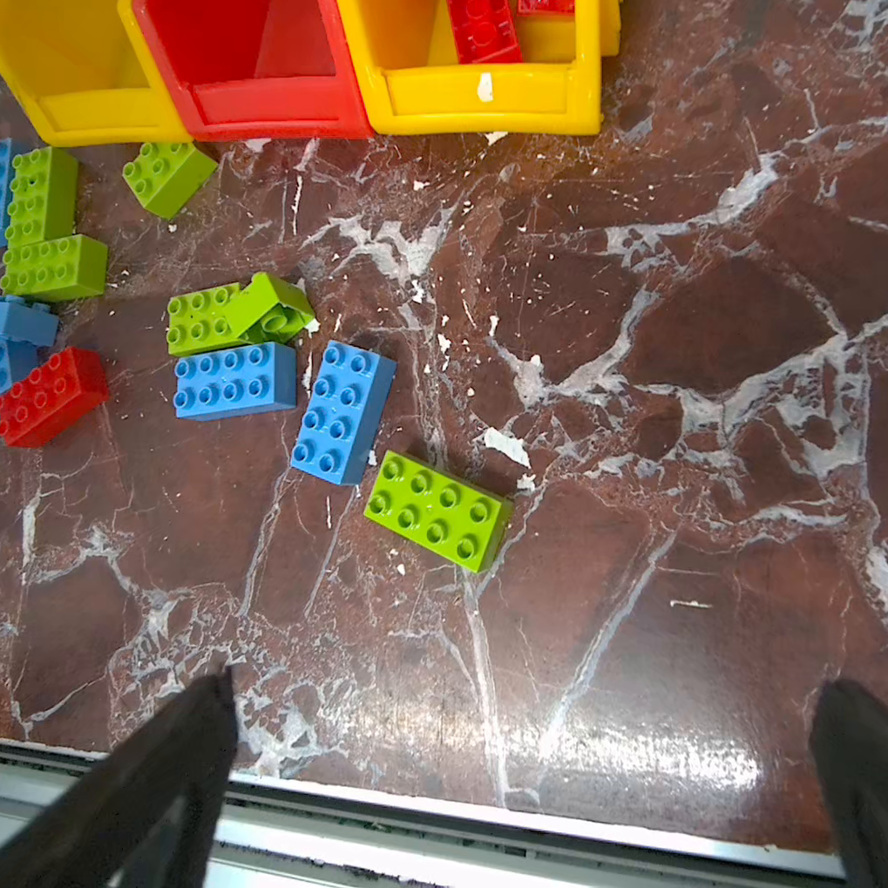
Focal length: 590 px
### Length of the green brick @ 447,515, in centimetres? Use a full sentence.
Measured end to end, the green brick @ 447,515 is approximately 6.7 centimetres.

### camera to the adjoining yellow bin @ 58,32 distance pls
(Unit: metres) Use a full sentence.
Seen from the camera, the adjoining yellow bin @ 58,32 lies at a depth of 0.378 metres.

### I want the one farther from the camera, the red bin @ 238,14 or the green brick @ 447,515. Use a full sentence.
Ranking the red bin @ 238,14 and the green brick @ 447,515 by depth, the farther comes out as the red bin.

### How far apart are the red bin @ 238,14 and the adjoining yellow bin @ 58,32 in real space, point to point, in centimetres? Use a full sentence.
The direct distance between the red bin @ 238,14 and the adjoining yellow bin @ 58,32 works out to 12.6 centimetres.

